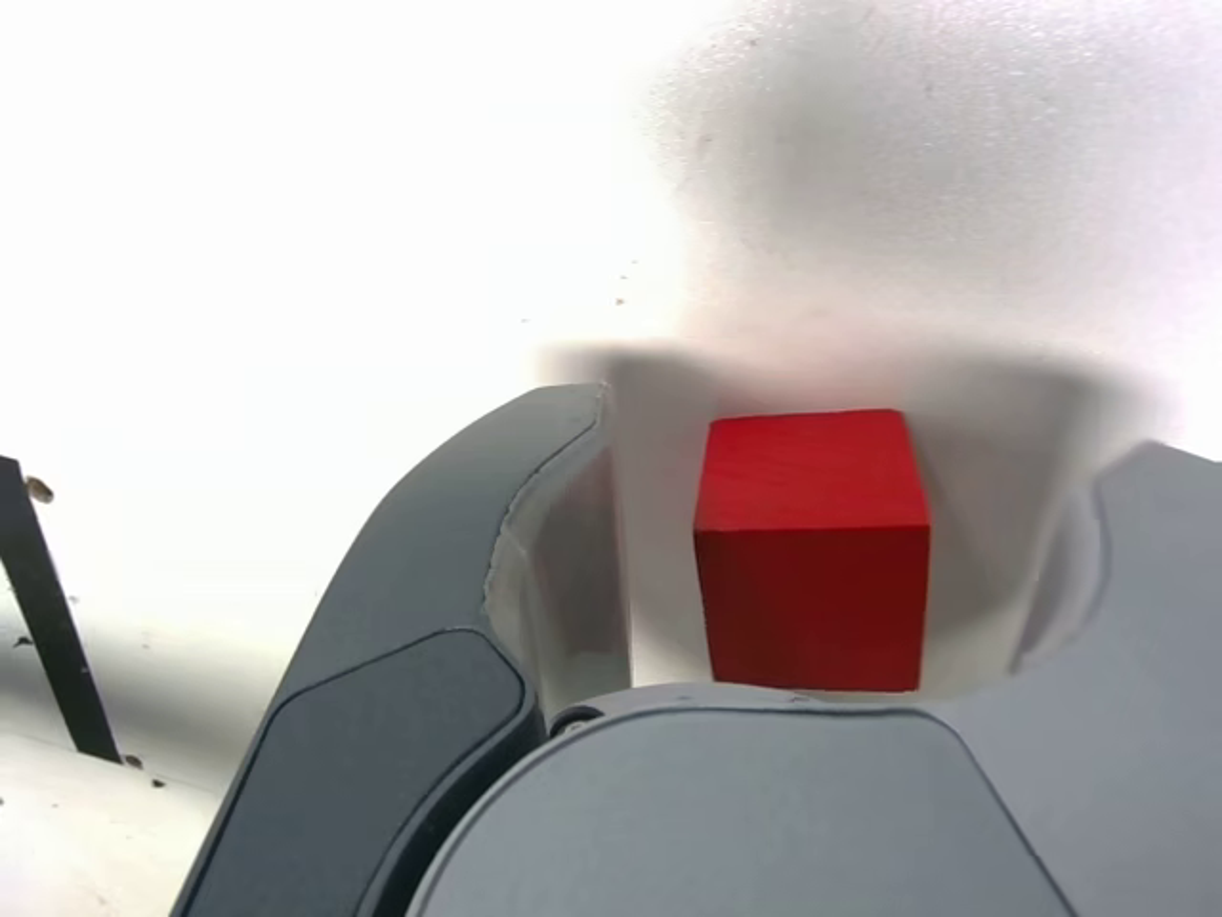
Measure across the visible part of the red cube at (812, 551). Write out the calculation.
Actual size ~ 3.9 cm
Opposite edges: (695, 551), (928, 551)
Apparent size = 928 - 695 = 233 px
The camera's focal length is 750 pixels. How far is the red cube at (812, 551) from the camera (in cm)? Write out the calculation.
Distance = focal length * actual size / apparent size = 750 * 3.9 / 233 = 12.6 cm
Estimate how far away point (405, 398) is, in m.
0.177
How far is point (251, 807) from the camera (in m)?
0.062
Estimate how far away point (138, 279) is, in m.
0.173
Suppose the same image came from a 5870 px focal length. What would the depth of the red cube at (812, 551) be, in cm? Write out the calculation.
Distance = focal length * actual size / apparent size = 5870 * 3.9 / 233 = 98.3 cm
